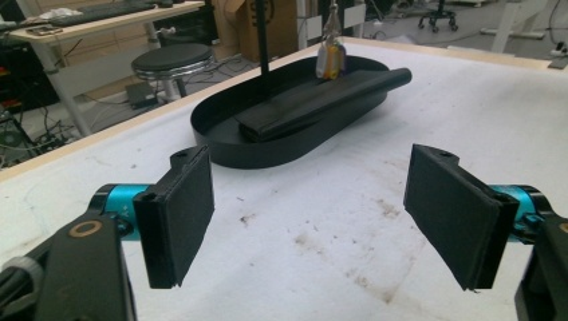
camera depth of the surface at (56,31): 107.9 cm
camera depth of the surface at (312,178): 27.3 cm
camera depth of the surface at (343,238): 21.4 cm
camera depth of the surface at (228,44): 267.3 cm
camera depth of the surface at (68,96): 146.8 cm
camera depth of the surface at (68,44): 163.8 cm
